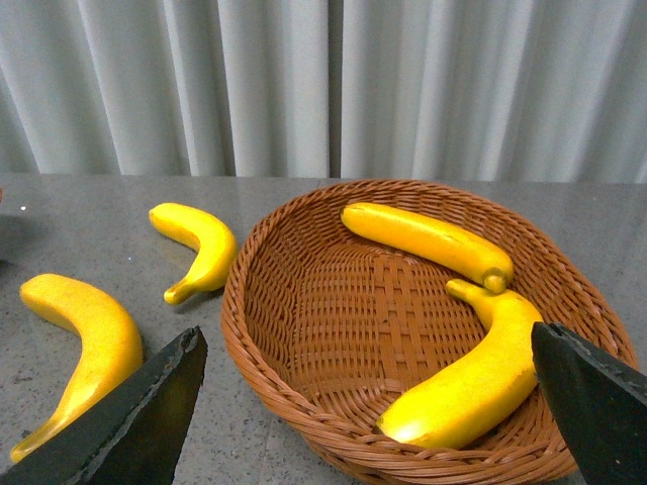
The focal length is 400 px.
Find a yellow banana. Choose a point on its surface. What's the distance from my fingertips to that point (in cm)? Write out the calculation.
Where the fingertips would meet: pixel (355, 337), depth ≈ 10.0 cm
Yellow banana: pixel (430, 237), depth ≈ 37.8 cm
Forward = object depth − fingertip depth = 37.8 − 10.0 = 27.8 cm
Right of the fingertips ≈ 9.2 cm
Down from the fingertips ≈ -3.1 cm
Distance = √(forward² + right² + down²) = √(27.8² + 9.2² + (-3.1)²) = 29.4 cm
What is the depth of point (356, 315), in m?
0.33
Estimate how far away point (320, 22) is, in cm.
53.7
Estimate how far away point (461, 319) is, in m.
0.33
